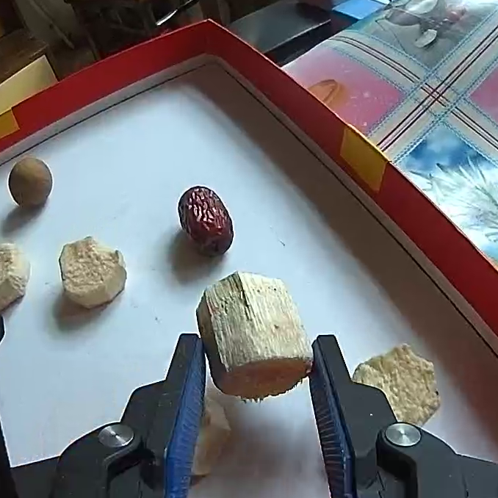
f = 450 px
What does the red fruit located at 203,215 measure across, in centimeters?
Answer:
Around 1.7 cm, I'd say.
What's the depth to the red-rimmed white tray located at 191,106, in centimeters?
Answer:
22.9 cm or so.
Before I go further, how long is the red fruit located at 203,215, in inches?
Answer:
I'd guess 1.1 in.
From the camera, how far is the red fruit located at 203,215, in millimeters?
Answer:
It's about 162 mm away.
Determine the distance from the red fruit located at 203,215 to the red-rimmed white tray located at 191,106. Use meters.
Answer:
0.092 m
